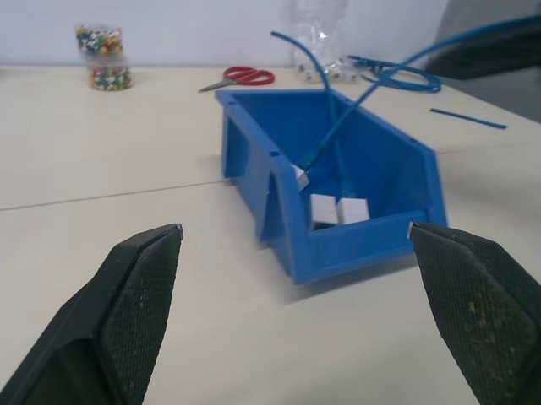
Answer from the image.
Between pixel (322, 24) and pixel (488, 310), the more distant from the lens is pixel (322, 24).
Seen from the camera, pixel (293, 17) lies further off than pixel (157, 256) by about 564 millimetres.
The z-distance from the camera to pixel (116, 329) is 61 millimetres.
Going straight from pixel (116, 329) to pixel (494, 325) covers 73 millimetres.
Pixel (157, 256) and pixel (322, 24) sit about 719 millimetres from each other.
